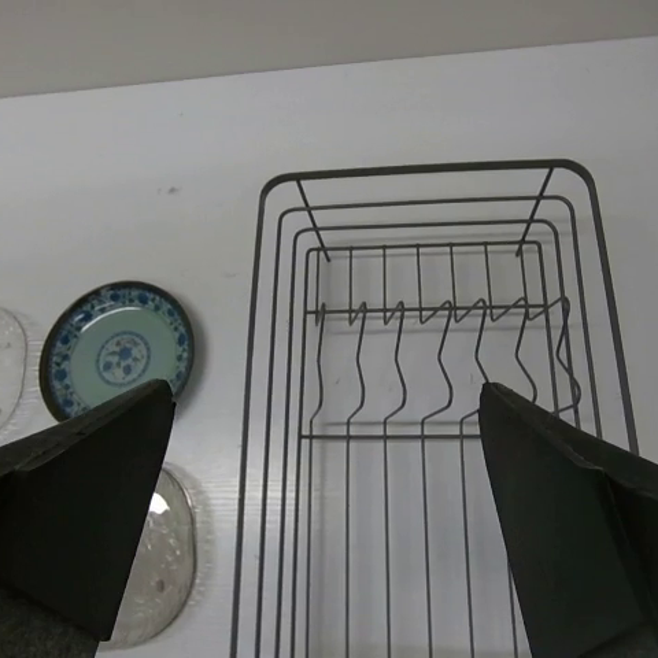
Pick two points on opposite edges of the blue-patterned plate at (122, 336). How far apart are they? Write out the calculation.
Physical size ≈ 14.5 cm
Edges: (42, 361), (191, 330)
Size in pixels = √((191 − 42)² + (361 − 330)²) = 152 px
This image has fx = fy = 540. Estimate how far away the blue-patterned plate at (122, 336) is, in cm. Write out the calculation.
Distance from the camera = focal length × physical size ÷ size in pixels = 540 × 14.5 ÷ 152 = 51.5 cm
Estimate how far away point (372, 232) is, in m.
0.516
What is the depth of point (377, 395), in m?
0.465
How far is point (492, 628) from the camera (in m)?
0.400
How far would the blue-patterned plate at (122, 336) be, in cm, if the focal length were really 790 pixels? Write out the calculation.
Distance from the camera = focal length × physical size ÷ size in pixels = 790 × 14.5 ÷ 152 = 75.4 cm
